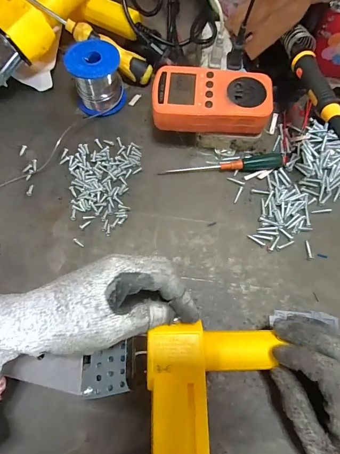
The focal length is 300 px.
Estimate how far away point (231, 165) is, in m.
0.345
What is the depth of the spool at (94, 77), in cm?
37.1
